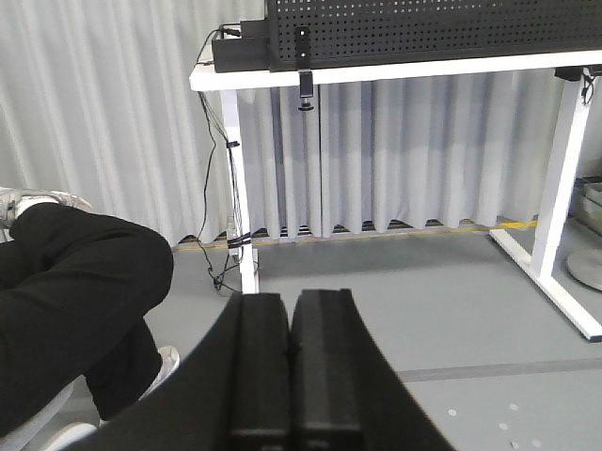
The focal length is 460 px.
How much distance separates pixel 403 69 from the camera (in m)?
1.046

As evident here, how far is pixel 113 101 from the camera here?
1745 millimetres

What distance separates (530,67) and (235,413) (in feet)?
3.894

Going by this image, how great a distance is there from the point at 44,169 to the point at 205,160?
629mm

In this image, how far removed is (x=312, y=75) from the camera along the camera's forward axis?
1022mm

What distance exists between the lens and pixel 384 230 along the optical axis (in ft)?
6.609

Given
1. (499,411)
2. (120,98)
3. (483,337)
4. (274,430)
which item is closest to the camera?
(274,430)

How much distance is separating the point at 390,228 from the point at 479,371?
32.42 inches

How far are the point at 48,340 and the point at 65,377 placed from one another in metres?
0.066

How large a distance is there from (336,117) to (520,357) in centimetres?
102.5

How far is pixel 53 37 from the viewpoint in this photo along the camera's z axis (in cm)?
165.2

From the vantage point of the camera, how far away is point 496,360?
1.337 m

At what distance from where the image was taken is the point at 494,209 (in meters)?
2.004

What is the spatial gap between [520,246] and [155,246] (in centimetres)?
156.7

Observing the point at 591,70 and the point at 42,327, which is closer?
the point at 42,327

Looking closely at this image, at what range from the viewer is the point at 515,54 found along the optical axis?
3.510ft

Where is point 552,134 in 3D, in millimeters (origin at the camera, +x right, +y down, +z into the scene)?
(1063, -284, 1894)

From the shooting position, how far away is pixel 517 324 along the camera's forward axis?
147.3 centimetres

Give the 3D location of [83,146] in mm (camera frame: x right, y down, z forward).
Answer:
(-808, -229, 1824)

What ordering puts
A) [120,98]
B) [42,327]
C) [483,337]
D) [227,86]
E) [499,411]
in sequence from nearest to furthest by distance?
[42,327] → [227,86] → [499,411] → [483,337] → [120,98]

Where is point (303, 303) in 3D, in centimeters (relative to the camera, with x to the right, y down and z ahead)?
(0.3, 2.3, 10.7)

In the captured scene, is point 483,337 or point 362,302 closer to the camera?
point 483,337

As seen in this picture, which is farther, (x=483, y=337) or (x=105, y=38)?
(x=105, y=38)
